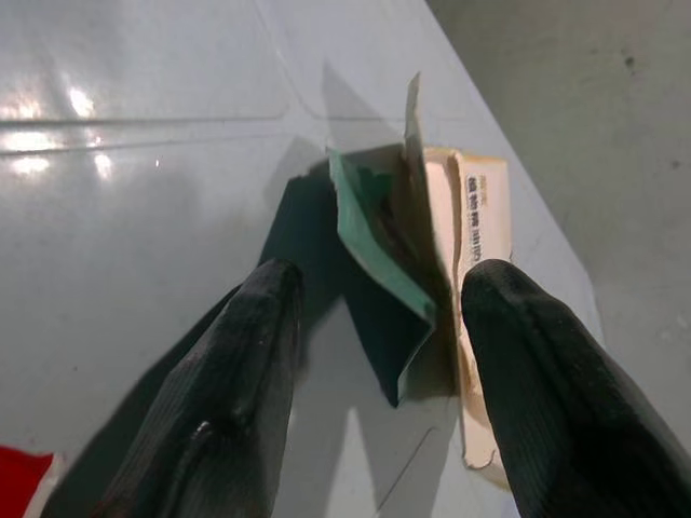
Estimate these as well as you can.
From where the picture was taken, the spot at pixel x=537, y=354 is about 68 mm away.
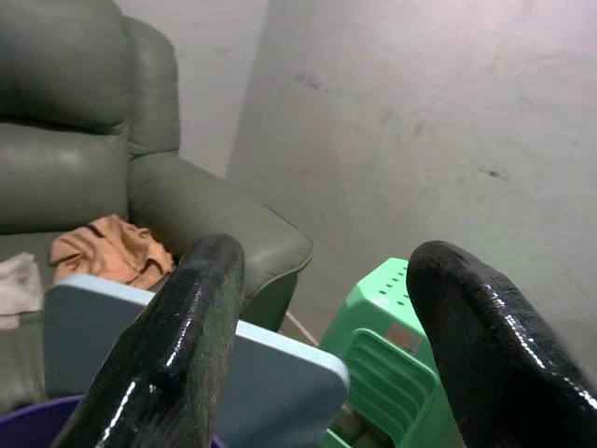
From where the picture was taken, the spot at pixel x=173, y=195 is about 931 mm away.
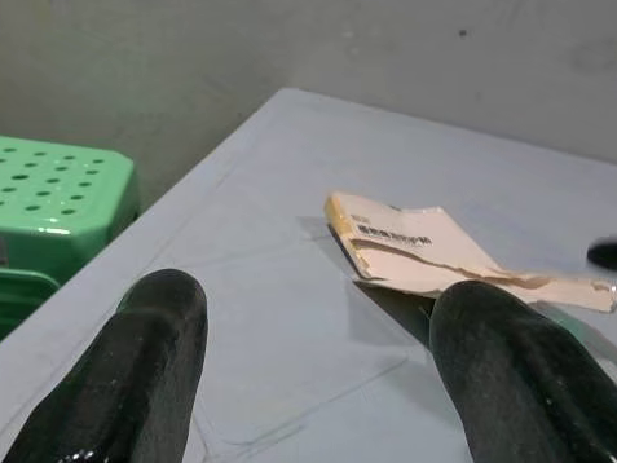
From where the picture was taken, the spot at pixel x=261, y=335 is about 244 mm away.
